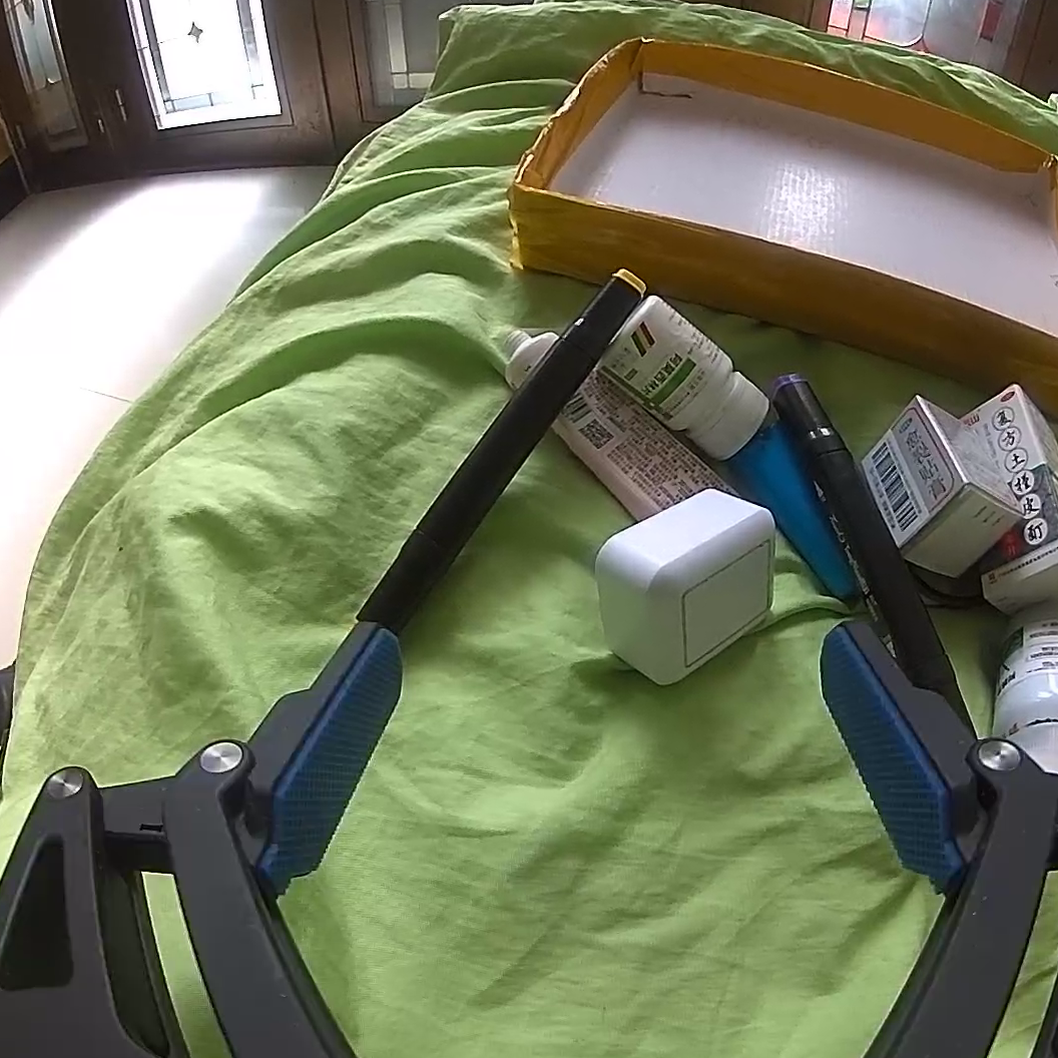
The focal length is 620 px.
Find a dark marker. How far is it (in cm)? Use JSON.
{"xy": [852, 507], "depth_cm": 17.8}
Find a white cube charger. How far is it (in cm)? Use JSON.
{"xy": [686, 592], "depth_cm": 14.5}
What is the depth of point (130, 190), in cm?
127.5
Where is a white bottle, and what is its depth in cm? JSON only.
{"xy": [691, 377], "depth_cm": 20.0}
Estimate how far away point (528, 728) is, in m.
0.148
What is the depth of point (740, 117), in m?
0.352
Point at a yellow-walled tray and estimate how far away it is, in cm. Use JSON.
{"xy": [802, 292], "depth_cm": 22.6}
